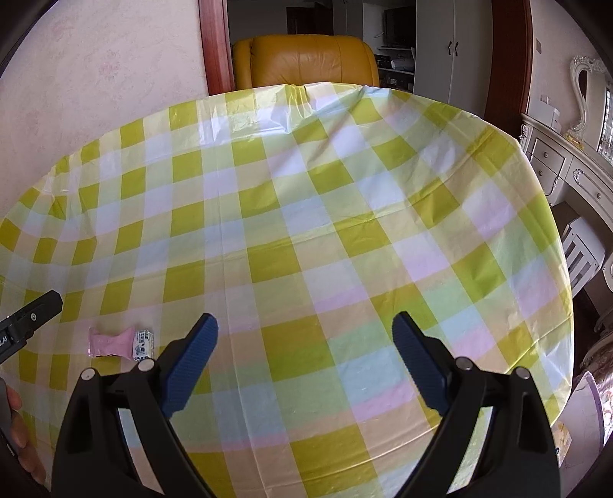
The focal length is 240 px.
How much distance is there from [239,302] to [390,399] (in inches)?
6.94

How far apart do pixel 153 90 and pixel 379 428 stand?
77.8cm

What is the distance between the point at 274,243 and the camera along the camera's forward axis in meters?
0.293

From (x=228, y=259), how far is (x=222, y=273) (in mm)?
21

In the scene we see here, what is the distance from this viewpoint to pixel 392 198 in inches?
12.14

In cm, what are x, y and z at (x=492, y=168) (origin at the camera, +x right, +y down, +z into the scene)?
(23.2, -10.4, 21.2)

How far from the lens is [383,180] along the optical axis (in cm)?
32.2

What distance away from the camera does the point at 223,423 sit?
0.498 feet

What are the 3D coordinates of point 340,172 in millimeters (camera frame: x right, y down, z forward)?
(52, -121, 343)

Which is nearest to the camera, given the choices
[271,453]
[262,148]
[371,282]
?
[271,453]

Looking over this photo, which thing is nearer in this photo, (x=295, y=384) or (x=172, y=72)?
(x=295, y=384)

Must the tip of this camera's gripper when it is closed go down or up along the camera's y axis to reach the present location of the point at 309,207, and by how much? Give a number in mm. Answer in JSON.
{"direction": "up", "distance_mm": 98}

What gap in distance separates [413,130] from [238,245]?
12.79 inches

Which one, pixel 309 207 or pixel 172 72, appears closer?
pixel 309 207

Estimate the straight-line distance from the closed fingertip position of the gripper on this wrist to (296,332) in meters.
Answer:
0.094

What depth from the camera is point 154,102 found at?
43.5 centimetres

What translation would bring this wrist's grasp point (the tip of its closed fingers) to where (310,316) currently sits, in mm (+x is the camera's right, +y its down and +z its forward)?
(3, 26, 96)

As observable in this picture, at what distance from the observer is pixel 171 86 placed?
1.389 ft

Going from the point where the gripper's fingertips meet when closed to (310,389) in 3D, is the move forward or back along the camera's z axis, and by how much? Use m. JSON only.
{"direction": "forward", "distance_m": 0.046}

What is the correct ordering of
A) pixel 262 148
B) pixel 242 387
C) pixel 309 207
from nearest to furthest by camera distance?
pixel 242 387
pixel 309 207
pixel 262 148

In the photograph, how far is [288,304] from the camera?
0.235m

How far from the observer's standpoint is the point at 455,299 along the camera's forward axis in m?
0.221

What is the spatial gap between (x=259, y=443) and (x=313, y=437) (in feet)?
0.146

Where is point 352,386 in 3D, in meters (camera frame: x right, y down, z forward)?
(0.040, 0.114, 0.175)

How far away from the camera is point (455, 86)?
3.937 feet

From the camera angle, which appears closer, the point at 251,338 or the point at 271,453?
the point at 271,453

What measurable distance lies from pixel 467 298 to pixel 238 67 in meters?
1.360
